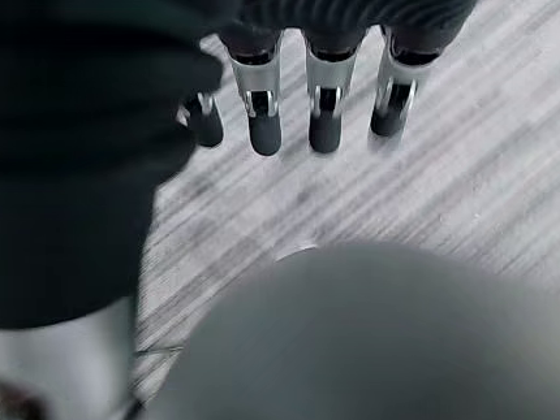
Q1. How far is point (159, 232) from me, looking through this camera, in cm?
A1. I'd estimate 55.2 cm.

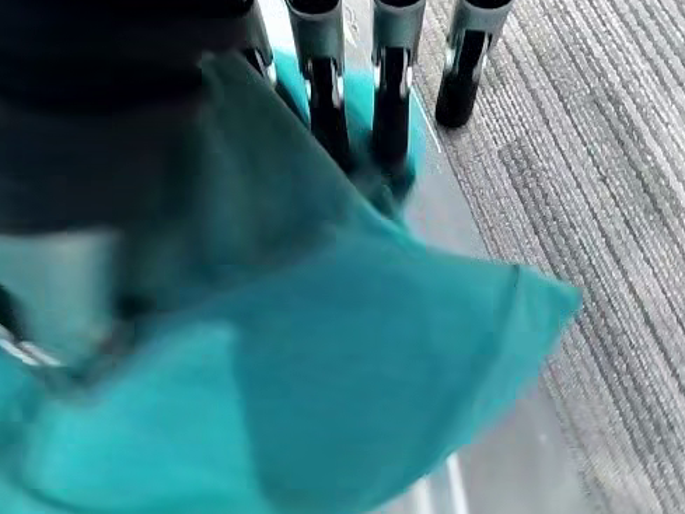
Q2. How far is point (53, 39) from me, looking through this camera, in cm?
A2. I'd estimate 7.2 cm.

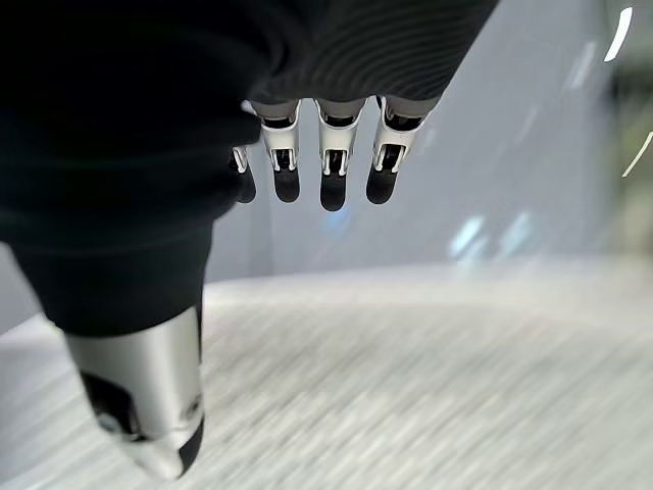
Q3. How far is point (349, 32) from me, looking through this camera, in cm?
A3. I'd estimate 6.9 cm.

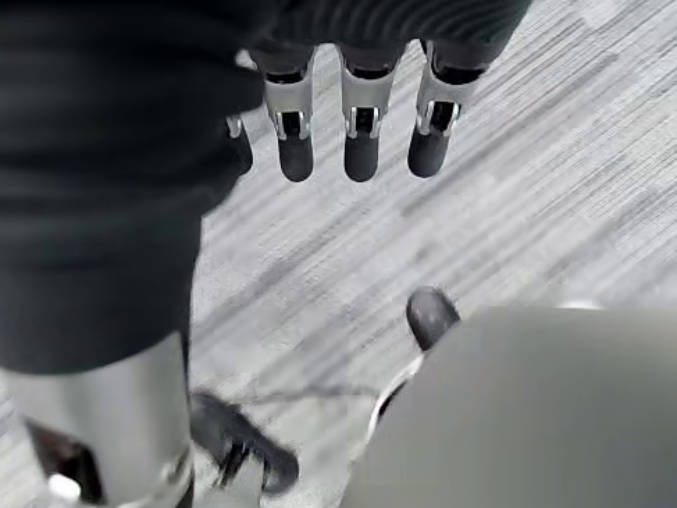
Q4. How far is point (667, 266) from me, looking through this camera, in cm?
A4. I'd estimate 58.4 cm.

